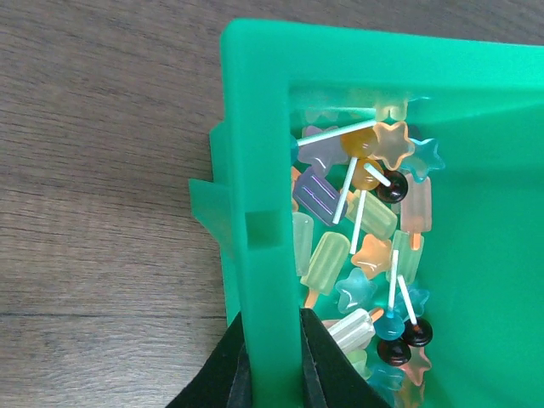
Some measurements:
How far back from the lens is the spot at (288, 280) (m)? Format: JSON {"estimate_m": 0.066}
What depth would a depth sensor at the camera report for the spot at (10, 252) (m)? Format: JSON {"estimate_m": 0.111}
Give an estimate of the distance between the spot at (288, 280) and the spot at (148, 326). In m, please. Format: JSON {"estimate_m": 0.089}
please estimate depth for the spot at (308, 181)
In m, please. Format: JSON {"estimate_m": 0.135}
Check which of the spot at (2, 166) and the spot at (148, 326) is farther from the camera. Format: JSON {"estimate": "spot at (148, 326)"}
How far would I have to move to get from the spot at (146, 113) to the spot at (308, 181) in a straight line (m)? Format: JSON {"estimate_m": 0.067}
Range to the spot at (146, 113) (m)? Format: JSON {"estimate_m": 0.121}
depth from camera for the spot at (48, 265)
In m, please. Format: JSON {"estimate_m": 0.115}
